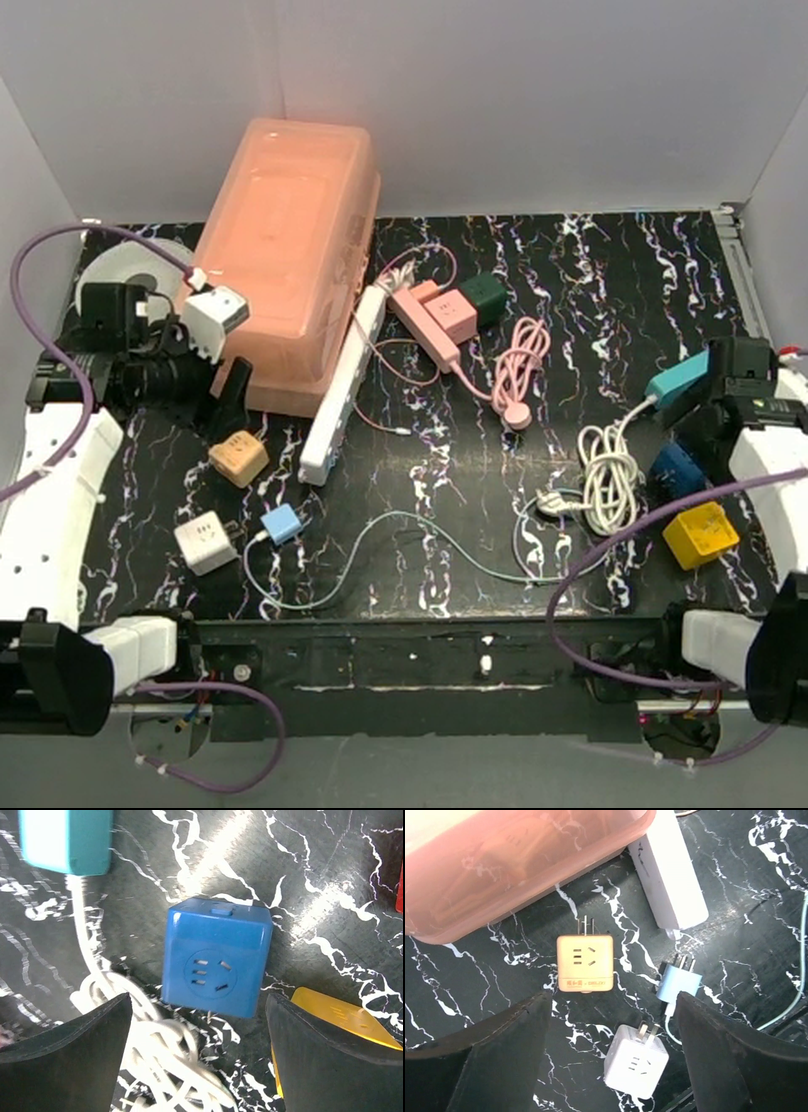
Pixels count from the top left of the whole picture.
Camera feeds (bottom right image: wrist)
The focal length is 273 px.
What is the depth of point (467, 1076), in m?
0.07
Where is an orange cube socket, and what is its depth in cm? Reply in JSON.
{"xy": [585, 963], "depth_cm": 27.5}
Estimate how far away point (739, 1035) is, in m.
0.09
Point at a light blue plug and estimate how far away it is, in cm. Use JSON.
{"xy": [679, 982], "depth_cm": 31.5}
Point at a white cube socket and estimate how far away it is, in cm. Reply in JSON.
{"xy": [635, 1062], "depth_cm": 29.3}
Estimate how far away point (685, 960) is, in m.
0.34
